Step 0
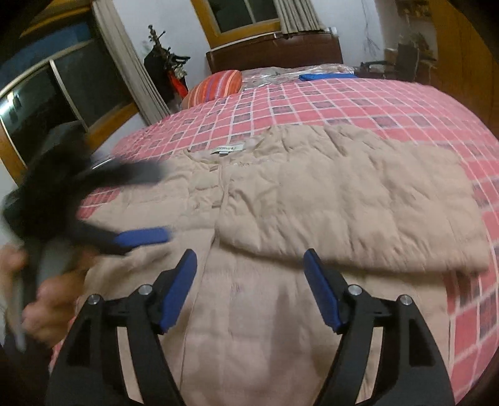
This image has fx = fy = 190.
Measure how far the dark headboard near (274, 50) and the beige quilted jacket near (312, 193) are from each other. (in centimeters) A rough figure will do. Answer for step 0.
263 centimetres

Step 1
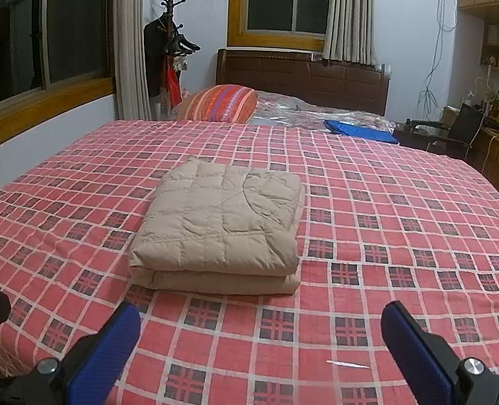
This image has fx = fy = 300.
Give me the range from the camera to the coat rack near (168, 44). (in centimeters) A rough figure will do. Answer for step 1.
237 centimetres

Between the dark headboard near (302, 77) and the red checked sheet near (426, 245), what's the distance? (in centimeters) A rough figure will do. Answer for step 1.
279 centimetres

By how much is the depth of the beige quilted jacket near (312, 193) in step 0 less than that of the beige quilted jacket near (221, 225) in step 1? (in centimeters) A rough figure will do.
22 centimetres

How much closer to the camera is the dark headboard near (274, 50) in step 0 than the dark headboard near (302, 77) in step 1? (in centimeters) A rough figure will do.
102 centimetres

